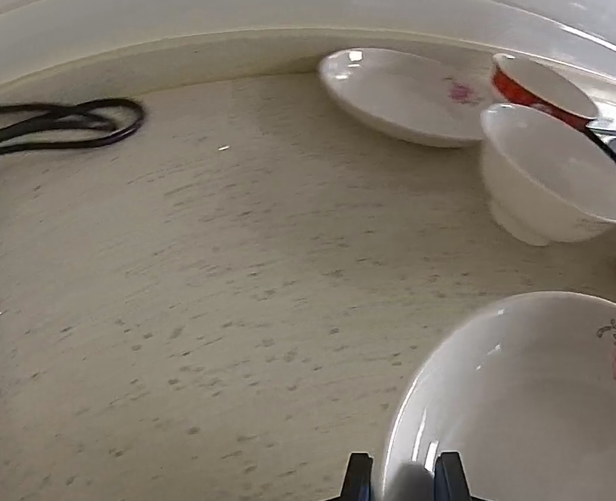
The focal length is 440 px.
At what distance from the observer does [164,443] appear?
153mm

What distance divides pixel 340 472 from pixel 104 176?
0.700 feet

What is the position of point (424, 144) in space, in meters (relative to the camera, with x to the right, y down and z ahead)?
(0.082, -0.080, 0.313)

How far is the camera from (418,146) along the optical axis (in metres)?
0.323

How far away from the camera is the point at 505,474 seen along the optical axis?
11.3cm

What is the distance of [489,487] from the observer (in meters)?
0.111

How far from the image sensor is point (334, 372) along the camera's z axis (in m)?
0.184

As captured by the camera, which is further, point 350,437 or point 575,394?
point 350,437

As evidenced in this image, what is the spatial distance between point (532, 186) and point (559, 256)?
90 millimetres

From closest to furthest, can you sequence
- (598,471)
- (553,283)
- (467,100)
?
(598,471)
(553,283)
(467,100)

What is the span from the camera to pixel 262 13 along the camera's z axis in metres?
0.326

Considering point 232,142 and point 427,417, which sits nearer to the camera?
point 427,417

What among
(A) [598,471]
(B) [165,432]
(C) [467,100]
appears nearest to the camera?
(A) [598,471]

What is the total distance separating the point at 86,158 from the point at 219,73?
0.135 metres

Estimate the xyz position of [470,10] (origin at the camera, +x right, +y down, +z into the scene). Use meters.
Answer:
(0.148, -0.258, 0.387)

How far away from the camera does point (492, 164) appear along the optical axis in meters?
0.228

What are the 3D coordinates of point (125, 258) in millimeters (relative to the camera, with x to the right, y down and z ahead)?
(-92, 0, 210)

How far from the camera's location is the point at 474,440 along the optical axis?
11.8 cm

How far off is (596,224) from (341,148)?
0.572 ft

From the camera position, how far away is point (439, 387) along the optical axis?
0.118 meters

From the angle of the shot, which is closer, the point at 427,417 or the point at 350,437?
the point at 427,417

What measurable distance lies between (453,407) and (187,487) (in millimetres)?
101

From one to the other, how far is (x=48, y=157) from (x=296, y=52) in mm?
216
